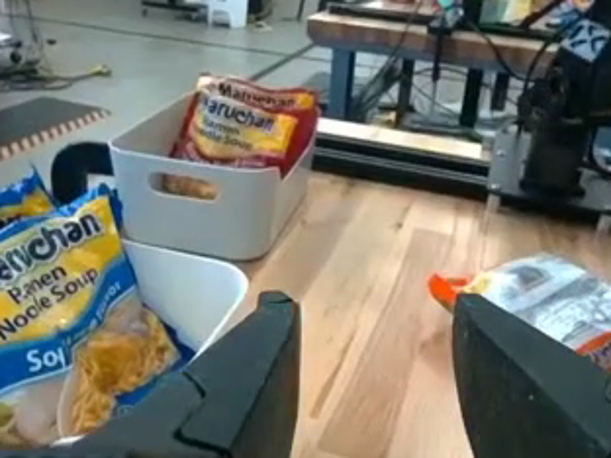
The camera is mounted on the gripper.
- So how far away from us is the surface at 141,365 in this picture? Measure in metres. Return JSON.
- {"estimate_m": 0.35}
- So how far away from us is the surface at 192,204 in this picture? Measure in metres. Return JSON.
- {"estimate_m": 0.49}
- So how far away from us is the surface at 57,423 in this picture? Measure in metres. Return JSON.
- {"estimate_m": 0.29}
